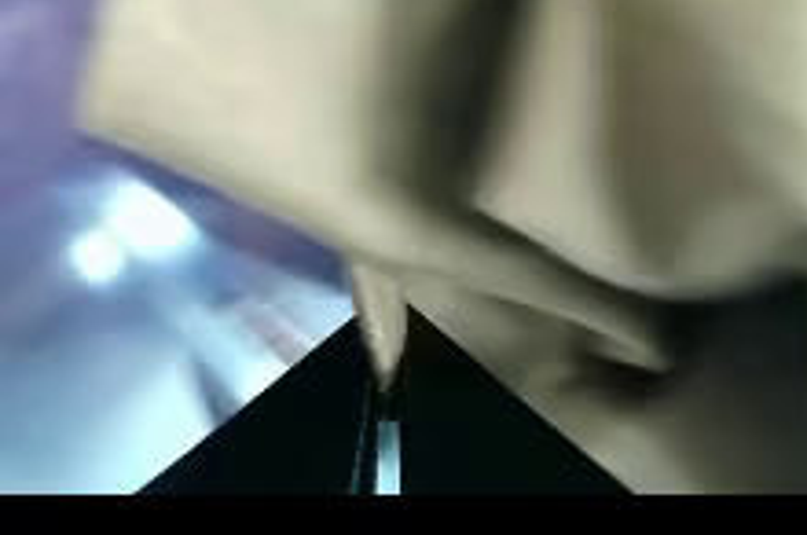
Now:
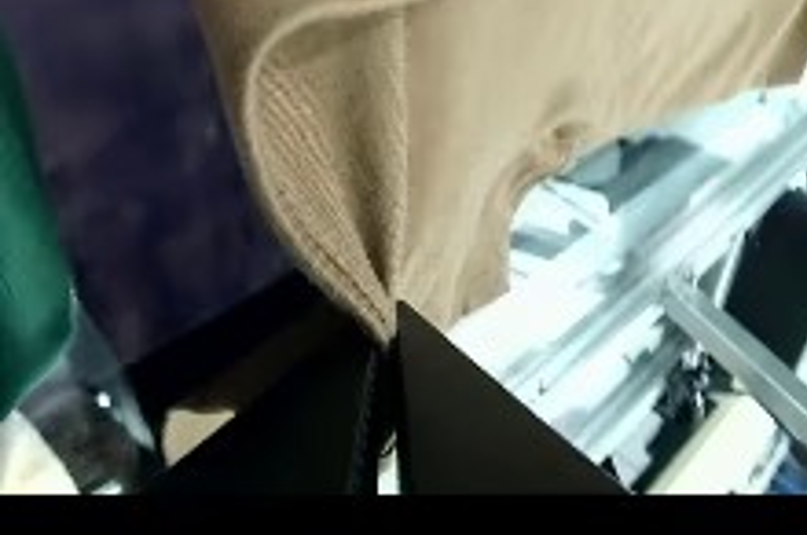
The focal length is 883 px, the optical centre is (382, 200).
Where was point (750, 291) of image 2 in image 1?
out of view
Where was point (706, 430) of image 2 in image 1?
out of view
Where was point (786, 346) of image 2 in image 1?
out of view
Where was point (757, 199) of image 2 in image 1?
out of view
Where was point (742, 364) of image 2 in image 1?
out of view
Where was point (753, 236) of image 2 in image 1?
out of view
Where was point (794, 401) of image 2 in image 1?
out of view
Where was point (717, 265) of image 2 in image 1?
out of view
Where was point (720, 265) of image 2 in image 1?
out of view
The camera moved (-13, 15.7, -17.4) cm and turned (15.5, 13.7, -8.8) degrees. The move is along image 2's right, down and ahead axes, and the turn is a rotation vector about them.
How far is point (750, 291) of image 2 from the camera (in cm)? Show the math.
In image 1: out of view, so can't triangulate
Depth ≈ 70.9 cm
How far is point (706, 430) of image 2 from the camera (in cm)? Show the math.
In image 1: out of view, so can't triangulate
Depth ≈ 89.8 cm
